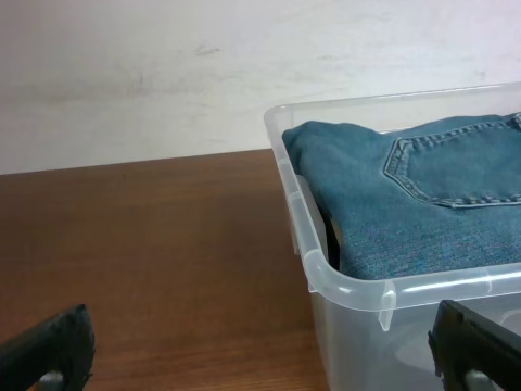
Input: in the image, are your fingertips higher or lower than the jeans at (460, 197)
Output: lower
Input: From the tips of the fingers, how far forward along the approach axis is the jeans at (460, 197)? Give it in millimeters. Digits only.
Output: 147
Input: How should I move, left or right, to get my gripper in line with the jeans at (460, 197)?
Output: right
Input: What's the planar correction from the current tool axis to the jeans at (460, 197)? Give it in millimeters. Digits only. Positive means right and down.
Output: 136, 35
